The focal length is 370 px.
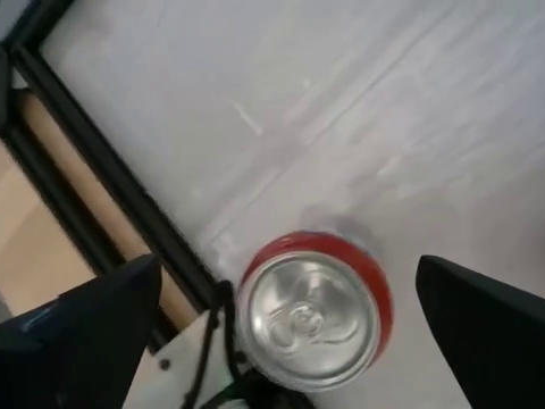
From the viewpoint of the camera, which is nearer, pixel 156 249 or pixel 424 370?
pixel 424 370

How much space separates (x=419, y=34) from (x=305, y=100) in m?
0.084

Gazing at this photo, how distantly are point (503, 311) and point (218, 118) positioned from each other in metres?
0.249

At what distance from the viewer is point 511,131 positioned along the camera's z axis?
0.790ft

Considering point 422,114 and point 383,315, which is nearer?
point 383,315

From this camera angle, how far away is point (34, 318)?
63 mm

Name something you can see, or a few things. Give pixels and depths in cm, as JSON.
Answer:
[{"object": "red soda can", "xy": [315, 316], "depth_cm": 14.6}]

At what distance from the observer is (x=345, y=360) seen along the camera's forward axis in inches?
5.66

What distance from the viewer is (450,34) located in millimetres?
248

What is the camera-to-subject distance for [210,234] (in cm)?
29.5

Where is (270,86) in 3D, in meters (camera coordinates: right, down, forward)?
(-0.002, -0.088, 0.278)

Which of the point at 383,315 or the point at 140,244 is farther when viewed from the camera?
the point at 140,244

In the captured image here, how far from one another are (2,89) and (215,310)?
288mm

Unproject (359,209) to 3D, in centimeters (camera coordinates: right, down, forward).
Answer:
(6.1, 0.4, 26.5)

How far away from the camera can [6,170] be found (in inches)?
13.60

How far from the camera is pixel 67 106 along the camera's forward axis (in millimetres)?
314

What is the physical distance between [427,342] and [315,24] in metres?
0.236

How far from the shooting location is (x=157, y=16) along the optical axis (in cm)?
30.0
